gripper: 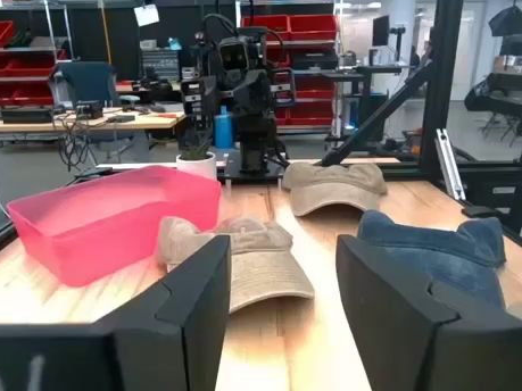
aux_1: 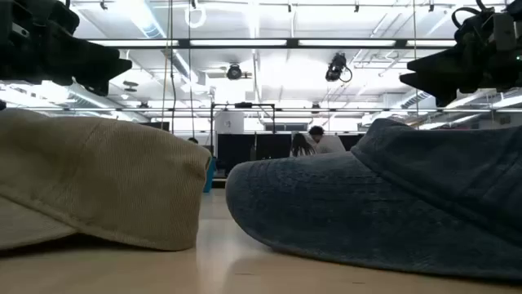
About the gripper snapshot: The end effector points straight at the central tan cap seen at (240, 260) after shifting 0.9 inches to the left and 5.8 inches down.
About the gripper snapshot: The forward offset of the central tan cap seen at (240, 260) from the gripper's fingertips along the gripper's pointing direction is 9.7 inches.
